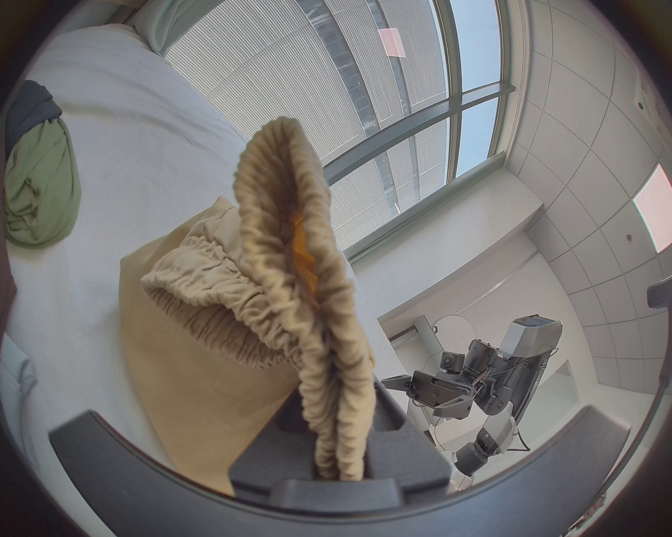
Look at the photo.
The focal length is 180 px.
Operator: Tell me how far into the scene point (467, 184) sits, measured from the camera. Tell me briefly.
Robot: The range from the camera to point (467, 184) is 1812 mm.
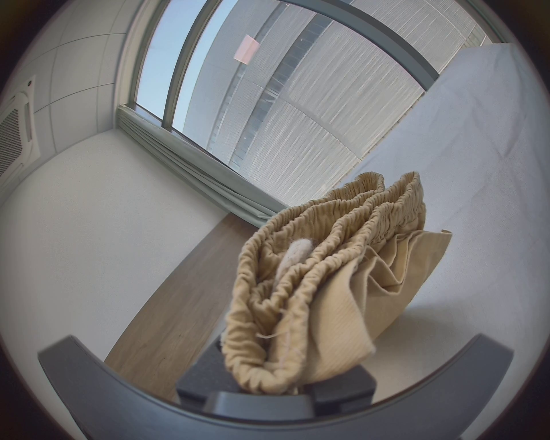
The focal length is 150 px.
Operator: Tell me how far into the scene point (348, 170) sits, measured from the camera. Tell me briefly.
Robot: The range from the camera to point (348, 170) is 888 mm.
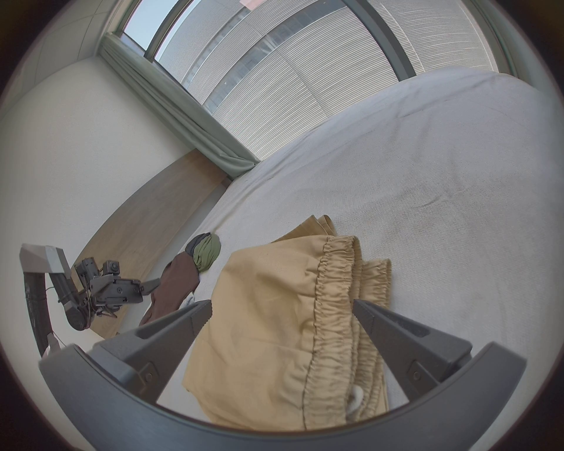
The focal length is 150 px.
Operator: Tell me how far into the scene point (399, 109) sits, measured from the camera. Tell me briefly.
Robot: The range from the camera to point (399, 109) is 301 mm.
